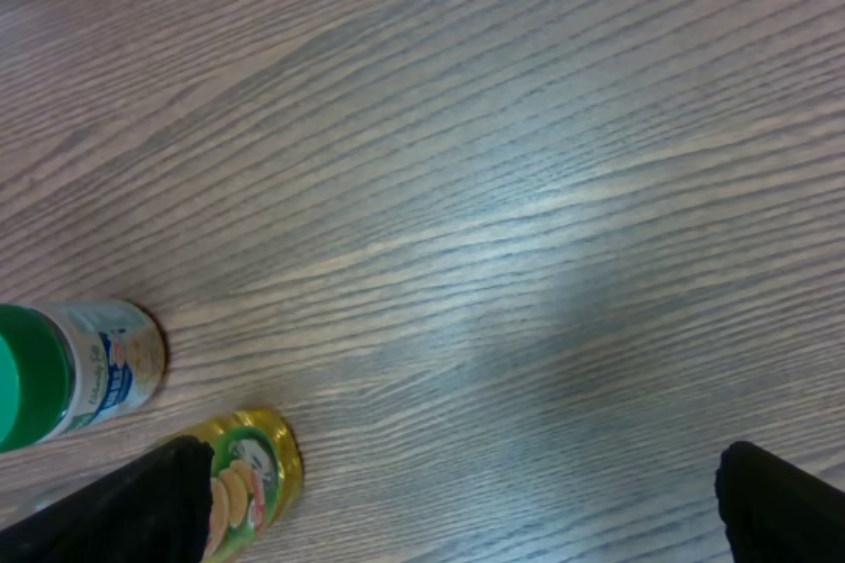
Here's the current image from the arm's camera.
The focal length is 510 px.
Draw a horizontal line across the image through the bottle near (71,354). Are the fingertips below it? Yes.
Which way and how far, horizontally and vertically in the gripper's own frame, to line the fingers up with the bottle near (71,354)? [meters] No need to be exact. In the end effector's frame, pointing the fingers straight at the bottle near (71,354) calls for a shift of 0.19 m to the left and 0.06 m down.
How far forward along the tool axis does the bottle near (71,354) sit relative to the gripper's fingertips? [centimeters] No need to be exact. Along where the gripper points, the separation between its tips and the bottle near (71,354) is 12 cm.
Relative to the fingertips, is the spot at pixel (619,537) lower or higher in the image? In the image, the spot at pixel (619,537) appears lower than the fingertips.
